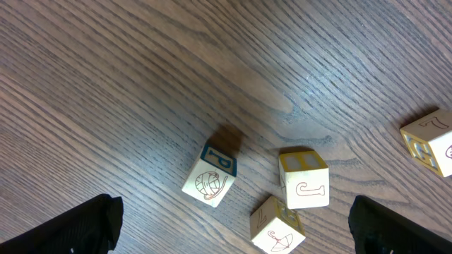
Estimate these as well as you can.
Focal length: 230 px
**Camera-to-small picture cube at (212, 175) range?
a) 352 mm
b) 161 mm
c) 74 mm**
b) 161 mm

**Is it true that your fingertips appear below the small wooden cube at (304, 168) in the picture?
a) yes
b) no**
a) yes

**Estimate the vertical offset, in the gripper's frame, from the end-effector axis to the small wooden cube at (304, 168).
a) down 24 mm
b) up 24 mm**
a) down 24 mm

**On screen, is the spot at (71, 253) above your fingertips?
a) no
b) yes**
a) no

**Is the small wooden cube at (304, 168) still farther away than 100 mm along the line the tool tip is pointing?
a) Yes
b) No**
b) No

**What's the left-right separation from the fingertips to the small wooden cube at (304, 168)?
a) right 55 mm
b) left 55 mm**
a) right 55 mm

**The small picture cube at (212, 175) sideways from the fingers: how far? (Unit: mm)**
left 9 mm

